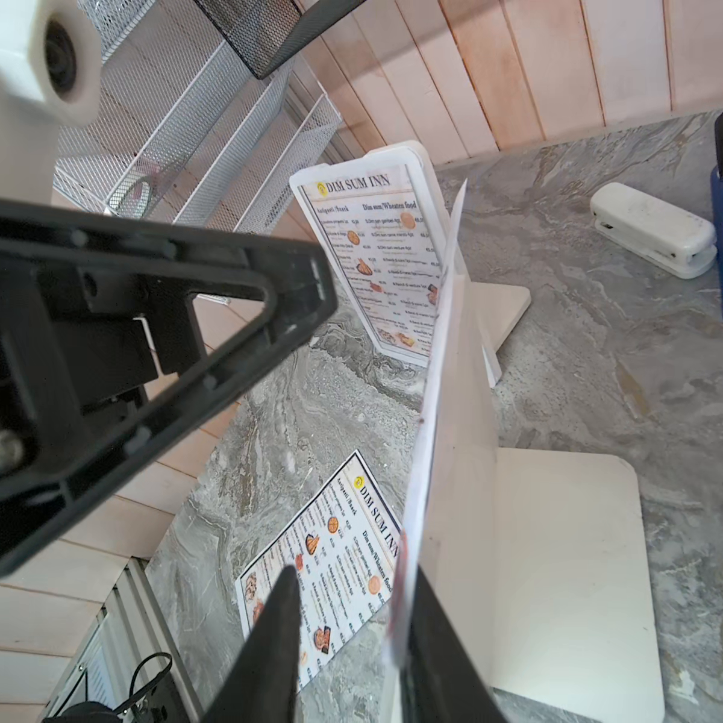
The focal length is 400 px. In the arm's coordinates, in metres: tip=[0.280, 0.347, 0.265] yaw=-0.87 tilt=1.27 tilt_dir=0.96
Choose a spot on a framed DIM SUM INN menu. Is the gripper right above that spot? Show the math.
Framed DIM SUM INN menu: pixel (370, 202)
Going straight down, the gripper lands at: (614, 680)
Error right in the image ≈ -0.032 m
Error up in the image ≈ 0.275 m
Image right, in the arm's axes = (cos(yaw), sin(yaw)) = (cos(-0.87), sin(-0.87)) = (0.645, -0.764)
Image up, in the arm's axes = (-sin(yaw), cos(yaw)) = (0.764, 0.645)
Move = error right · image right + error up · image up = -0.032 · (0.645, -0.764) + 0.275 · (0.764, 0.645) = (0.189, 0.202) m
Target = tip + move = (0.280, 0.347) + (0.189, 0.202) = (0.469, 0.549) m
Distance to move = √(0.189² + 0.202²) = 0.277 m
Lined up (within 0.02 m)? 0.277 ≥ 0.02, so no
